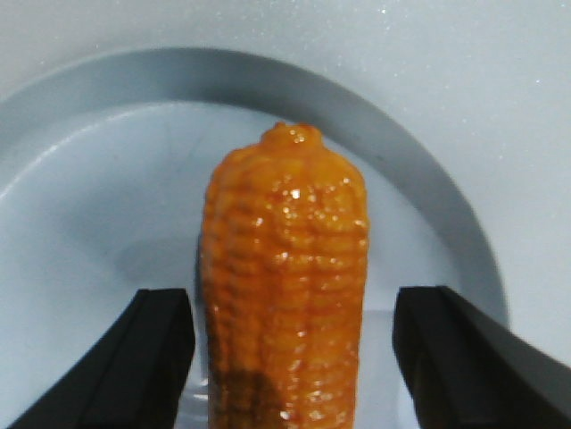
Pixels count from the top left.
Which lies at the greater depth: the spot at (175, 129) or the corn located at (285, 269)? The spot at (175, 129) is farther.
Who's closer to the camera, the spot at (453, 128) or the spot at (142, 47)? The spot at (142, 47) is nearer the lens.
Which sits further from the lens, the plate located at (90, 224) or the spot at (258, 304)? That's the plate located at (90, 224).
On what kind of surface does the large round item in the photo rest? A plain, light grey surface
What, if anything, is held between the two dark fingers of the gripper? Nothing appears to be gripped; the fingers are open on either side of an orange object
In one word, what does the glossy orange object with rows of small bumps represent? Corn
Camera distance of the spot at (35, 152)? Around 13.1 centimetres.
